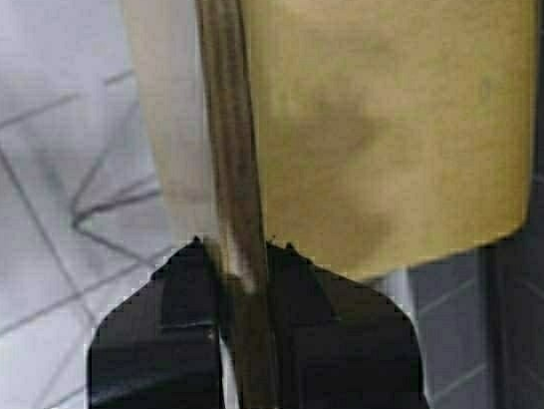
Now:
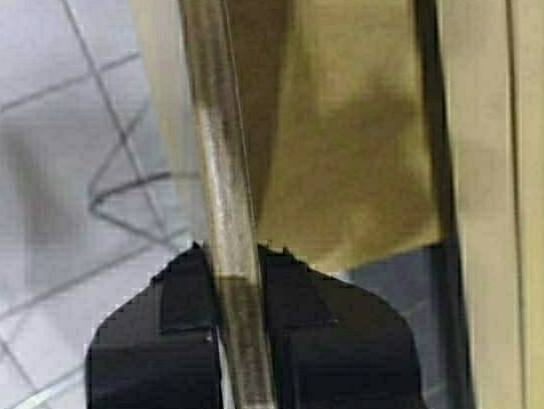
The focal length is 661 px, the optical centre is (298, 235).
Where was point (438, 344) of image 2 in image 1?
[480, 315]
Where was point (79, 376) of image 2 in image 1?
hidden
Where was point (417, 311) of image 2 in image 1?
[461, 282]
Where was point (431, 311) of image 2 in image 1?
[474, 282]
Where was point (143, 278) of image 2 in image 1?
hidden
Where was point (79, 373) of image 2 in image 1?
hidden
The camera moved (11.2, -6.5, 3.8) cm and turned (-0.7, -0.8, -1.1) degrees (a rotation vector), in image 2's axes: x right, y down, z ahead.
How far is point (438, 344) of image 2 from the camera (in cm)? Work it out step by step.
Match in image 1: (480, 315)
Lens distortion: small
With the camera's turn undone = (480, 315) rotated by (0.7, 0.8, 1.1) degrees = (488, 311)
Parallax in x = 488 - 438 = 50 px
Pixels from centre = 488 - 298 = 190 px
Depth = (focal length × move right - pixels from centre × move ahead) / parallax = (661 × 11.2 - 190 × 3.8) / 50 = (7403.2 - 722) / 50 = 6681.2 / 50 = 133.6 cm
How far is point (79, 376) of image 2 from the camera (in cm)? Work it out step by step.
Match in image 1: hidden, so can't triangulate
Estimated depth ≈ 102.5 cm
